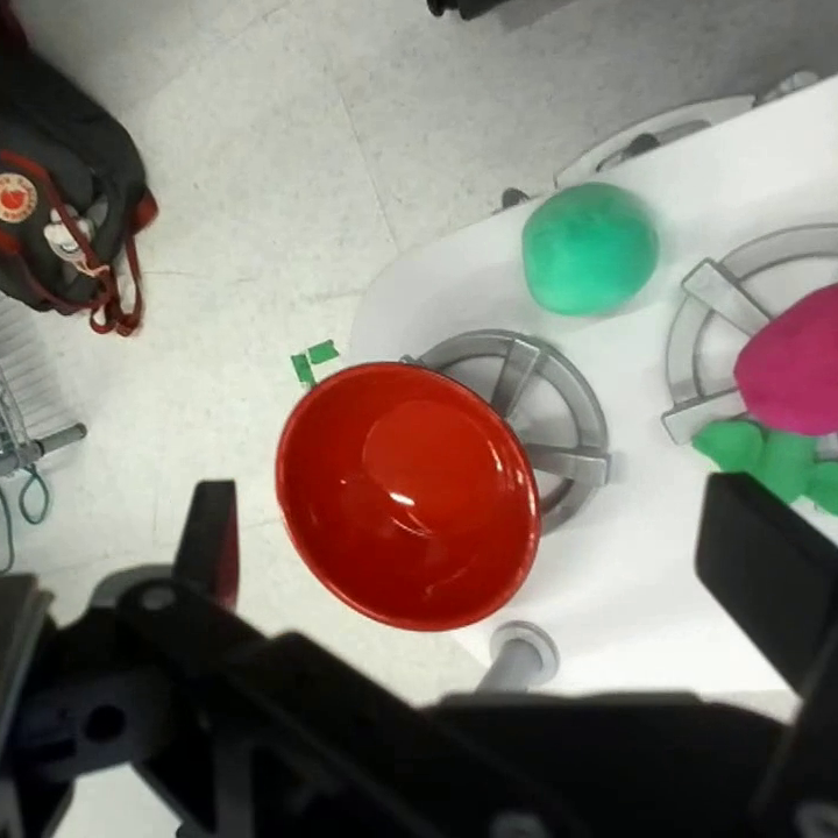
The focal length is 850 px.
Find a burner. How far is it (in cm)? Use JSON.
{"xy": [503, 364], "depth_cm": 53.4}
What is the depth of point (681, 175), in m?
0.461
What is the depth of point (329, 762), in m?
0.079
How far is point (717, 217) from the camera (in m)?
0.456
